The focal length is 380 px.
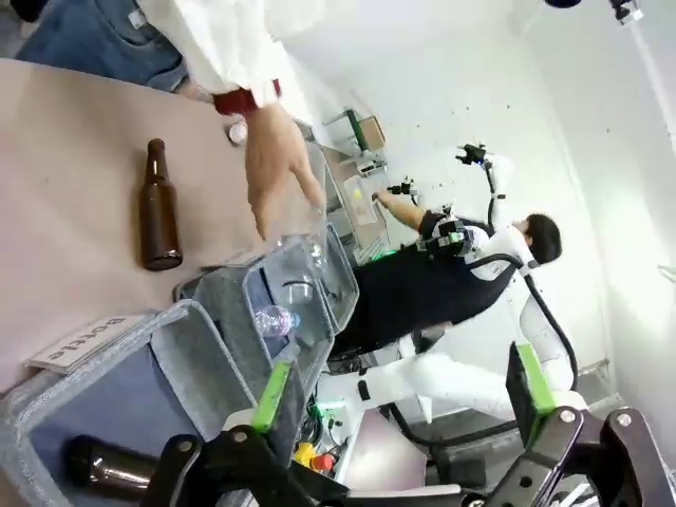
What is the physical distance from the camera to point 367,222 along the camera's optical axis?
2.239 m

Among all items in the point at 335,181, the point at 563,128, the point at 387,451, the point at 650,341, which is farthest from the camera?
the point at 563,128

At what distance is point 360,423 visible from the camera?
1.102 metres

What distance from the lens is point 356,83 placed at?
3.517m

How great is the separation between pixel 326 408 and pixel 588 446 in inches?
39.26

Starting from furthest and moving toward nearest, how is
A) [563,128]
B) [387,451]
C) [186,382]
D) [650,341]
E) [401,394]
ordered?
[563,128] → [650,341] → [387,451] → [401,394] → [186,382]

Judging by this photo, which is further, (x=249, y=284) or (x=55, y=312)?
(x=249, y=284)

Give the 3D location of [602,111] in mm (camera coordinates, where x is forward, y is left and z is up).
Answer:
(2249, -2001, 1118)

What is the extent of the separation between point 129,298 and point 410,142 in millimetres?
3436

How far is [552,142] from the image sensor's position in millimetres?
3125

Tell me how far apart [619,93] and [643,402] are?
264.0cm

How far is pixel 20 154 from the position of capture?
304 millimetres

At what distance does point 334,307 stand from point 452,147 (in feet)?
9.486

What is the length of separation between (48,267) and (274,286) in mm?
461

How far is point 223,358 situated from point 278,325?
282mm

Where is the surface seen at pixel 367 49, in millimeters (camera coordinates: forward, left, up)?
(3093, -264, 1897)

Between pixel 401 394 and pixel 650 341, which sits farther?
pixel 650 341

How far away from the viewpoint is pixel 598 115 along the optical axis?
2.334m

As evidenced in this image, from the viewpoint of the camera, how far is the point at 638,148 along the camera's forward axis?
194.3cm

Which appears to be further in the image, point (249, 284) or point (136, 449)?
point (249, 284)

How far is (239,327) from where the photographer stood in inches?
18.83

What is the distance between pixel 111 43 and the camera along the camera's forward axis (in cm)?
47.3

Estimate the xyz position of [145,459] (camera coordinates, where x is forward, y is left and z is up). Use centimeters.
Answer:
(30.7, 18.9, -19.7)
